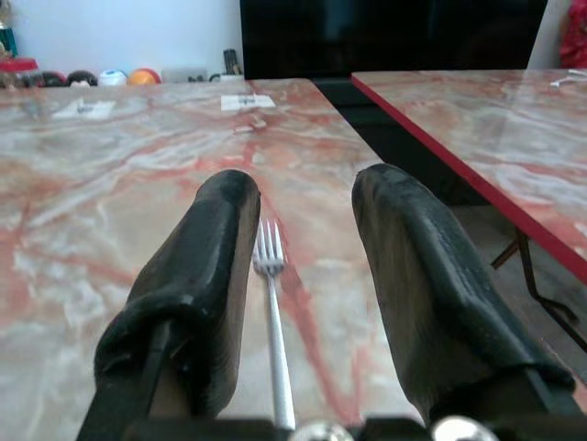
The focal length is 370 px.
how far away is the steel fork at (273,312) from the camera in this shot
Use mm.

252 mm

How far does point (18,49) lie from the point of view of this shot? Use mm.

1300 mm

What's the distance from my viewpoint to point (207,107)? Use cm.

71.3 cm

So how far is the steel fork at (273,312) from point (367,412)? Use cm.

8.7 cm

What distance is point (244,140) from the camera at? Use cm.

55.1 cm

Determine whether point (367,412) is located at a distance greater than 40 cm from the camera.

No

